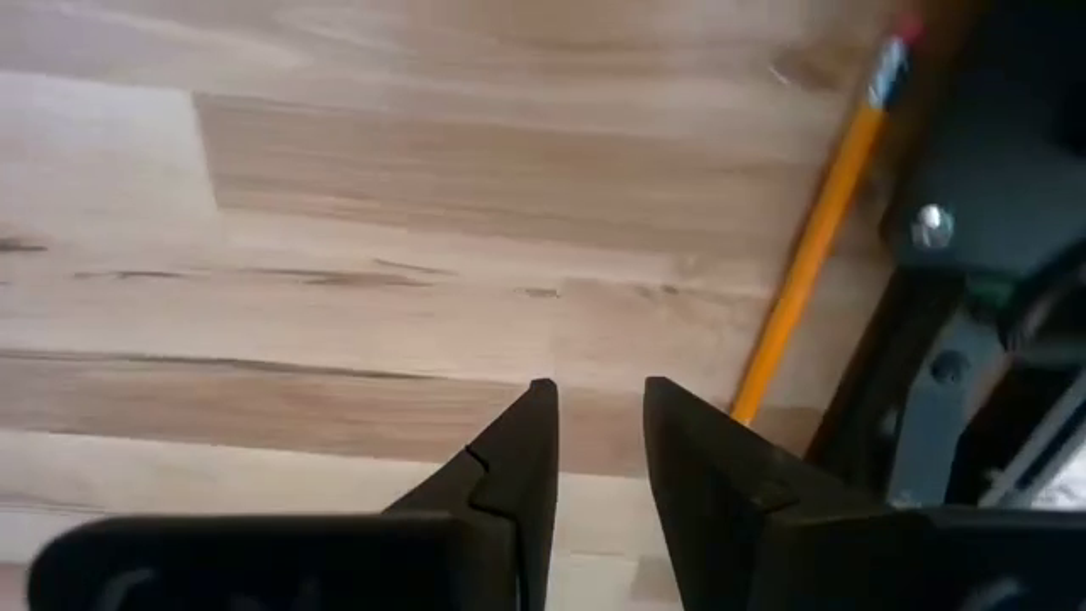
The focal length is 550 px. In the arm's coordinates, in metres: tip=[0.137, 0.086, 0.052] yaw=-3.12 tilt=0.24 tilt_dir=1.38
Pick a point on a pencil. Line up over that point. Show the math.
Pencil: pixel (815, 255)
Going straight down, the gripper lands at: (601, 250)
Gap right in the image ≈ 0.062 m
Gap up in the image ≈ 0.000 m
Image right, in the arm's axes = (cos(yaw), sin(yaw)) = (cos(-3.12), sin(-3.12)) = (-1.000, -0.022)
Image up, in the arm's axes = (-sin(yaw), cos(yaw)) = (0.022, -1.000)
Move = gap right × image right + gap up × image up = 0.062 × (-1.000, -0.022) + 0.000 × (0.022, -1.000) = (-0.062, -0.001) m
New position = tip + move = (0.137, 0.086) + (-0.062, -0.001) = (0.075, 0.085) m
Length of the move = √((-0.062)² + (-0.001)²) = 0.062 m
Lined up before moving (within 0.02 m)? 0.062 ≥ 0.02, so no
